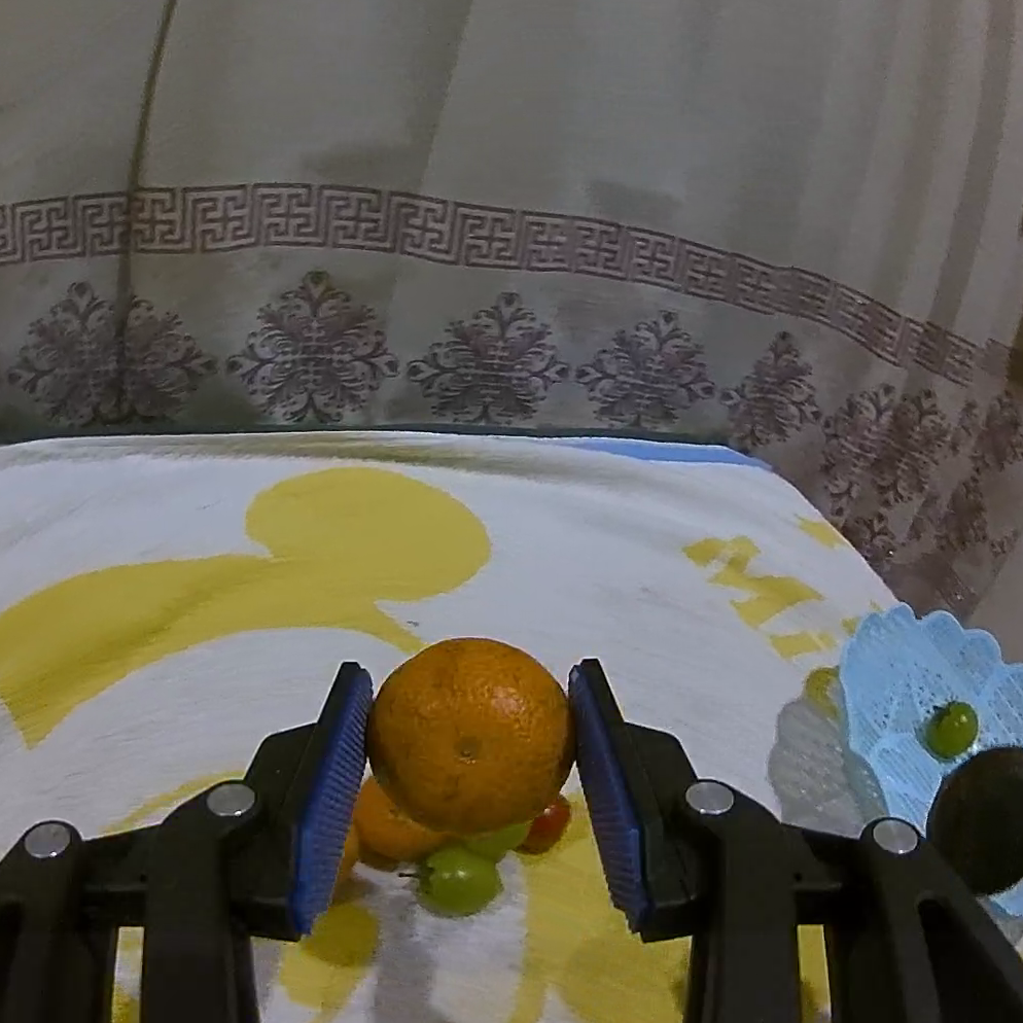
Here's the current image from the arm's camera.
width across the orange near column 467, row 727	4 centimeters
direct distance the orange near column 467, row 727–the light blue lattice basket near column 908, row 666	35 centimeters
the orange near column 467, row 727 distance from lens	10 centimeters
